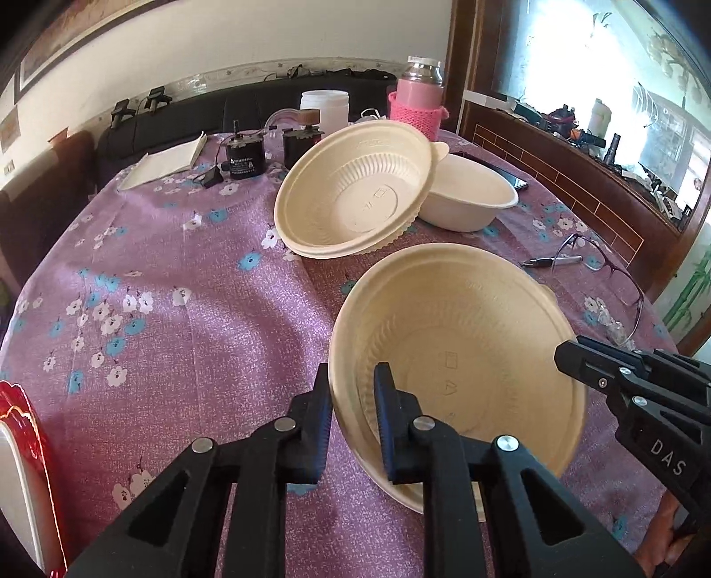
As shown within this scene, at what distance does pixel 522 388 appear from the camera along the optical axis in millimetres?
141

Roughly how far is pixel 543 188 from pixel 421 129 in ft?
0.79

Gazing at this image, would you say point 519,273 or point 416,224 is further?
point 416,224

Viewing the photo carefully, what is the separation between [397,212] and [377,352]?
0.09 metres

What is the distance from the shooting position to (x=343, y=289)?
0.689 ft

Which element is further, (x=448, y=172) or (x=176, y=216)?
(x=448, y=172)

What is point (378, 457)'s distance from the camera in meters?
0.09

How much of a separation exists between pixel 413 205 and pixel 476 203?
0.308 feet

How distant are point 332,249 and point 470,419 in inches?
5.60

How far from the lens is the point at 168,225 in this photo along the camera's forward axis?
262 mm

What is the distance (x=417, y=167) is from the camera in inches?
8.27

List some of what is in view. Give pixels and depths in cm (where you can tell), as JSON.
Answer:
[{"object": "white bowl", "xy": [471, 200]}, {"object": "notebook", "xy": [165, 165], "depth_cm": 40.8}, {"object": "white dish", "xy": [22, 480]}, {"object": "cream ribbed bowl", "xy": [458, 356], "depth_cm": 16.1}]

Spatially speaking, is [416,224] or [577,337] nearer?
[577,337]

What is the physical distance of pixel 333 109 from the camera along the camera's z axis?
37.1 cm

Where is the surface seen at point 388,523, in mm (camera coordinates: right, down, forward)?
(16, 107, 97)

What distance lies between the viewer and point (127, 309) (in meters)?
0.18

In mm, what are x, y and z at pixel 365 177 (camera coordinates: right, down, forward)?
(12, -123, 257)

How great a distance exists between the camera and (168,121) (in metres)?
0.94
